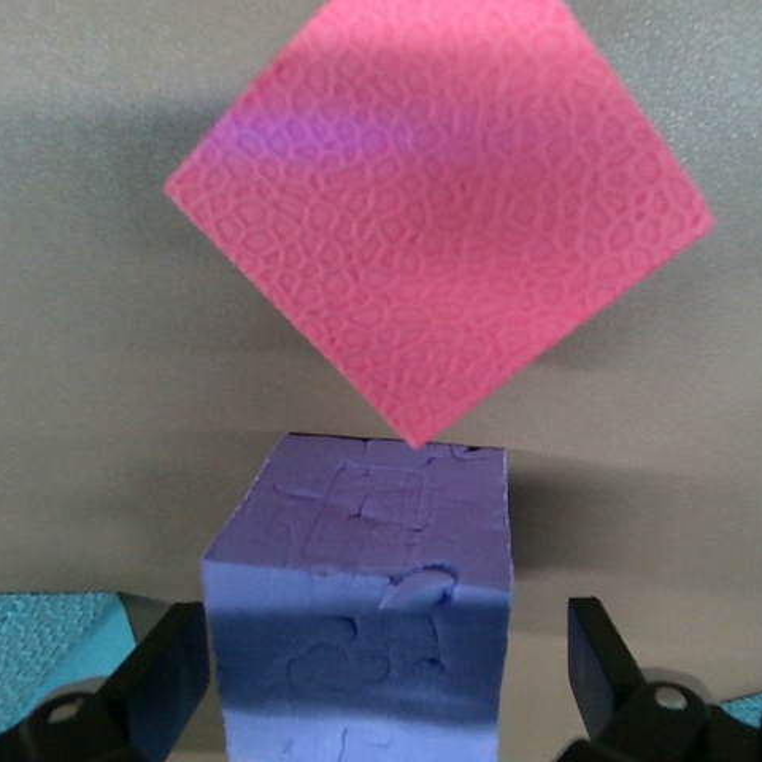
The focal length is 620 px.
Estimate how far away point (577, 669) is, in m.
0.14
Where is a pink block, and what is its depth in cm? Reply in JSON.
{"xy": [442, 183], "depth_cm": 9.0}
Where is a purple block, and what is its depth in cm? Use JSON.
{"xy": [359, 572], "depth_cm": 12.0}
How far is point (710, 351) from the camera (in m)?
0.16
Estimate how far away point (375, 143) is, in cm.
8.9
